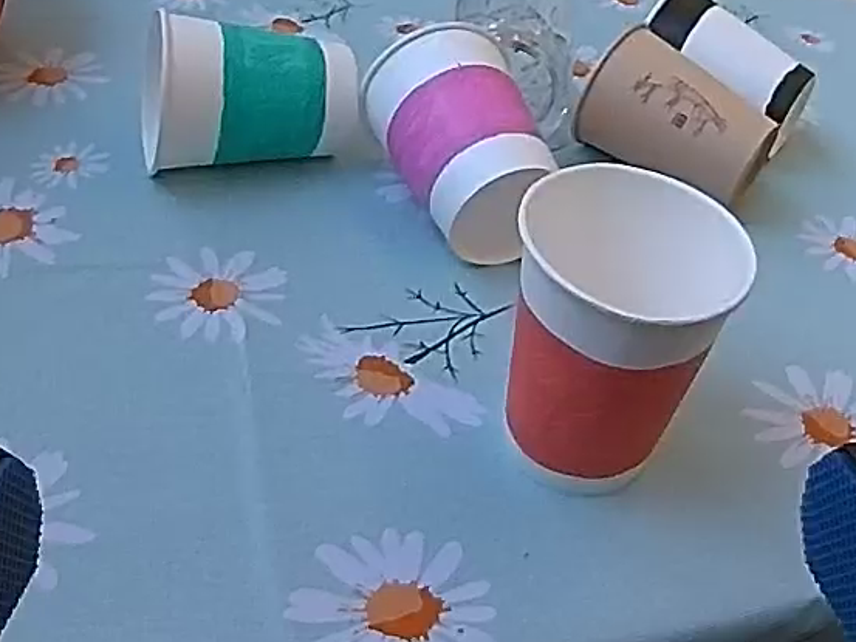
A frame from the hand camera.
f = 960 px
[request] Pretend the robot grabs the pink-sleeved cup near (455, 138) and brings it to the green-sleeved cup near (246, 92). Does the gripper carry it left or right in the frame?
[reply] left
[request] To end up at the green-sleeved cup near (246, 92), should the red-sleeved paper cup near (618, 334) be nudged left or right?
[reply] left
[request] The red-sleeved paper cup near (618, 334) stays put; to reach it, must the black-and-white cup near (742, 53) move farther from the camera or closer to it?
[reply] closer
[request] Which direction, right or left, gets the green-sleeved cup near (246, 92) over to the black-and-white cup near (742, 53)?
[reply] right
